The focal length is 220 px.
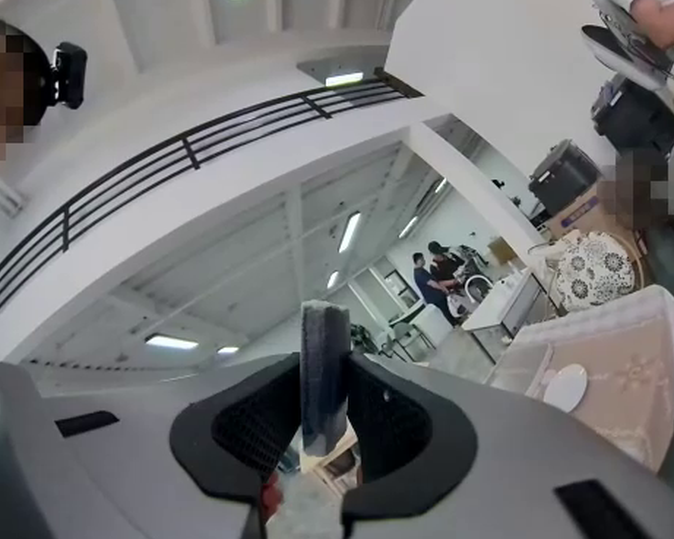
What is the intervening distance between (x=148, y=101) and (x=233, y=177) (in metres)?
2.364

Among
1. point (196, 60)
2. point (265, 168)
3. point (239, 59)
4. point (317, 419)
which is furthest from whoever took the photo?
point (239, 59)

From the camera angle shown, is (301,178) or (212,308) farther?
(212,308)

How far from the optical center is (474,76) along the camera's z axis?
1709 millimetres

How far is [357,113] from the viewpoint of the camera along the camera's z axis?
6.381 feet

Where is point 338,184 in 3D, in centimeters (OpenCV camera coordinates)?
(2.6, -104.0, 258.1)

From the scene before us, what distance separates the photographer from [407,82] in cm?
239.7

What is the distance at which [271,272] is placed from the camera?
321.9 cm

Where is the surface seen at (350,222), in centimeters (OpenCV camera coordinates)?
(18.7, -64.8, 301.0)

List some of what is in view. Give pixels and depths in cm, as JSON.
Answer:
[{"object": "dark slab", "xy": [317, 365], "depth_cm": 8.8}]

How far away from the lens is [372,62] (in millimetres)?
3487

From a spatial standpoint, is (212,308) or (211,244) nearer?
(211,244)

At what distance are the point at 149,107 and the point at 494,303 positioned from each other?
4.408m

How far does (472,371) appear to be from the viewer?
2452 millimetres

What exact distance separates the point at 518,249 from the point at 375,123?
1.852m

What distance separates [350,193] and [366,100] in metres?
1.277

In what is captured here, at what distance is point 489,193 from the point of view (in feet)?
5.823

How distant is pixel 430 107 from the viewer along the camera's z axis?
2.222m
